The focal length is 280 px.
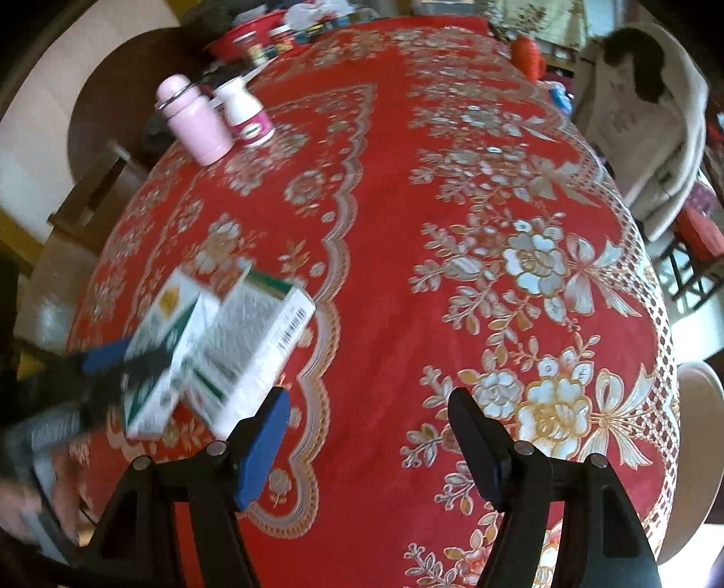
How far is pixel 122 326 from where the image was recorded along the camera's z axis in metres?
0.249

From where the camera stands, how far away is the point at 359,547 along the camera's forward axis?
122 millimetres

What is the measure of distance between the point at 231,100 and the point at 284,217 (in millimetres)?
219

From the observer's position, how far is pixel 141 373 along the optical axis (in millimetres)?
142

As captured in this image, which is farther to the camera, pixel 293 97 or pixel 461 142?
pixel 293 97

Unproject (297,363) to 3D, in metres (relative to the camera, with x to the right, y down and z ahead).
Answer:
(-0.043, 0.027, 0.175)

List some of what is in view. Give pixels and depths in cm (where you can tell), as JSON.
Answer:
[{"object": "beige coat", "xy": [642, 113]}, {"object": "round stool", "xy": [697, 452]}, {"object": "held carton", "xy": [167, 334], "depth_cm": 14.9}]

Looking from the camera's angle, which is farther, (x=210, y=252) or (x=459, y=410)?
(x=210, y=252)

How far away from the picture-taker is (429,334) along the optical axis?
163 millimetres

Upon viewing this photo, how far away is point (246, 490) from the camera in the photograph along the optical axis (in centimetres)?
6.3

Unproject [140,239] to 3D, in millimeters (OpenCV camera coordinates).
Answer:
(-349, -127, 318)

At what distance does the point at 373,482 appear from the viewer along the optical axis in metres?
0.137

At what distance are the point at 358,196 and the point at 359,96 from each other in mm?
253

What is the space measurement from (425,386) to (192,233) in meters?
0.295

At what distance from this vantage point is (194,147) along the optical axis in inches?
11.98

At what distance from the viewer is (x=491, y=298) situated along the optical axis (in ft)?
0.530

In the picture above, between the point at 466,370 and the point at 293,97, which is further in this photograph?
the point at 293,97

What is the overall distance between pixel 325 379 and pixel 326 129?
1.001 feet
